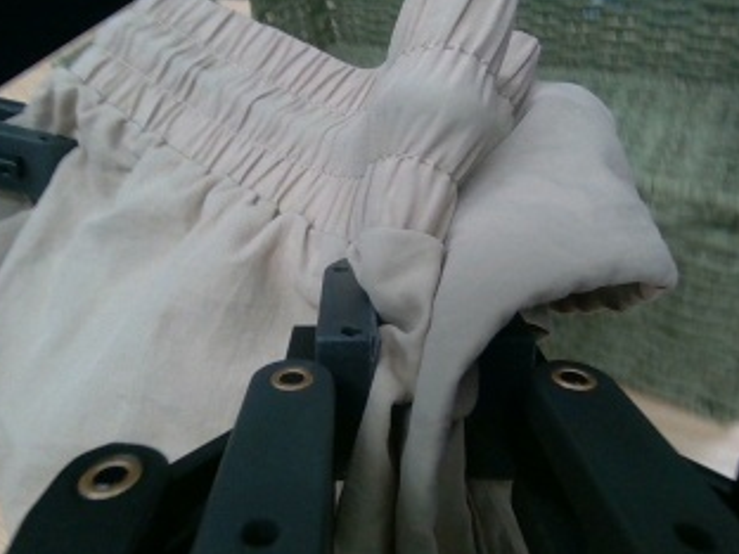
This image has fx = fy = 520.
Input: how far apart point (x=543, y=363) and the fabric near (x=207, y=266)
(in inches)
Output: 3 inches
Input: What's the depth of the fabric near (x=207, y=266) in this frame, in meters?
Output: 0.12 meters
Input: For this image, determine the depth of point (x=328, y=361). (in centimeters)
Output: 8 centimeters
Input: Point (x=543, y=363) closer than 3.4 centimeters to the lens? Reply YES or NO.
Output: NO
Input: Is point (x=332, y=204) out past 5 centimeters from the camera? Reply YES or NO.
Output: YES
